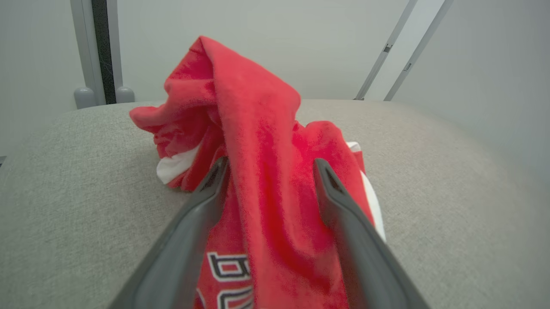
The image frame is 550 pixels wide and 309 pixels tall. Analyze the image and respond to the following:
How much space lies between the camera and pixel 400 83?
1.013m

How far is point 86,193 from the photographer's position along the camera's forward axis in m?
0.163

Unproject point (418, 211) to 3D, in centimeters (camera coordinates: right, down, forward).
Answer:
(16.4, 6.5, 23.2)

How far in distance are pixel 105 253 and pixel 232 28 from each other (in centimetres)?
57.3

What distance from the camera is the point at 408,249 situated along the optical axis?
186mm

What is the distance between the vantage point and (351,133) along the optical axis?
13.47 inches

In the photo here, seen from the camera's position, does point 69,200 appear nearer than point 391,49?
Yes

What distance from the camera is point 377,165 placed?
28.3 cm

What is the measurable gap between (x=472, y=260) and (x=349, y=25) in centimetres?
81.8

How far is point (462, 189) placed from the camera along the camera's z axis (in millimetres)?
301

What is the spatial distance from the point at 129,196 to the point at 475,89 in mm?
1077

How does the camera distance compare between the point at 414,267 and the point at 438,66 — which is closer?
the point at 414,267

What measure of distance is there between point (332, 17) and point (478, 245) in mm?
741

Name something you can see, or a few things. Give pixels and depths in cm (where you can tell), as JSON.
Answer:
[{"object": "seat", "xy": [65, 171], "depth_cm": 17.8}, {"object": "jersey", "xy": [258, 128]}]

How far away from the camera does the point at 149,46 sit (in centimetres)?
47.0

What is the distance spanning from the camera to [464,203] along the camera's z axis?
274mm

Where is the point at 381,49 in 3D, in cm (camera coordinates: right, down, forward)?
(50.9, -49.1, 96.7)
